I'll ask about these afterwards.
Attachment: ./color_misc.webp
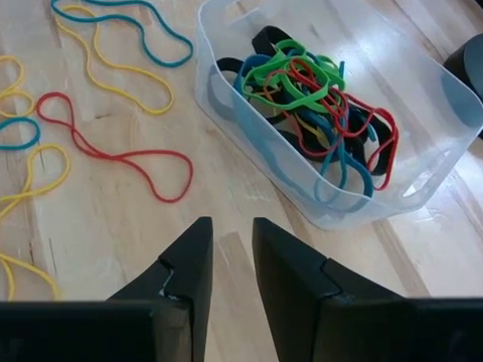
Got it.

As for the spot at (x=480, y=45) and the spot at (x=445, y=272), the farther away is the spot at (x=480, y=45).
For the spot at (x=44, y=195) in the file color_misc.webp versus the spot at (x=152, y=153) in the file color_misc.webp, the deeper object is the spot at (x=152, y=153) in the file color_misc.webp.
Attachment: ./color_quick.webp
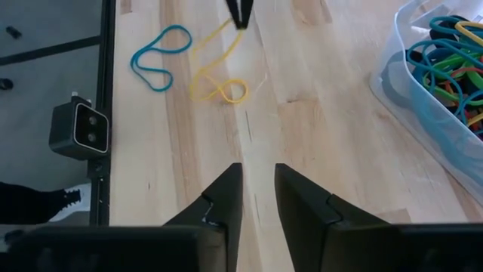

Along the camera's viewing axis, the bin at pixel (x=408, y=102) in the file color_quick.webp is 22.1 cm out.
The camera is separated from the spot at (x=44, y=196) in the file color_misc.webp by 22.0 cm.
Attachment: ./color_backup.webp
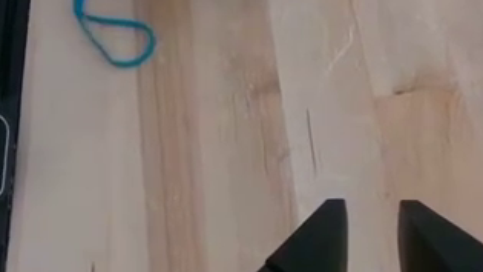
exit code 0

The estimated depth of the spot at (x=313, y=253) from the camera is 7.8 cm.
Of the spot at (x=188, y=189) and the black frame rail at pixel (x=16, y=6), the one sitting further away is the black frame rail at pixel (x=16, y=6).
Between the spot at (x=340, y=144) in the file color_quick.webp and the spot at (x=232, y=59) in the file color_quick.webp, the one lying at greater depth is the spot at (x=232, y=59) in the file color_quick.webp.
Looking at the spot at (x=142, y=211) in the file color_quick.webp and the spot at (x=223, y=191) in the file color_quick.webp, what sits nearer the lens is the spot at (x=223, y=191) in the file color_quick.webp.
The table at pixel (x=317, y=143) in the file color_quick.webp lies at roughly 24.2 cm from the camera.
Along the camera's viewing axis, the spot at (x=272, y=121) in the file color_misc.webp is 27.6 cm out.
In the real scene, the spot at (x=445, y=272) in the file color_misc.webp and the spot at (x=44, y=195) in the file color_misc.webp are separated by 32.2 cm, point to point.
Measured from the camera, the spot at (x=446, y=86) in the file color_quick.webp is 20.2 cm away.
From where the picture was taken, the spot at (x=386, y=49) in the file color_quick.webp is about 23.2 cm away.
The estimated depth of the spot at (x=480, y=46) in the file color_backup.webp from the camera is 24.0 cm.
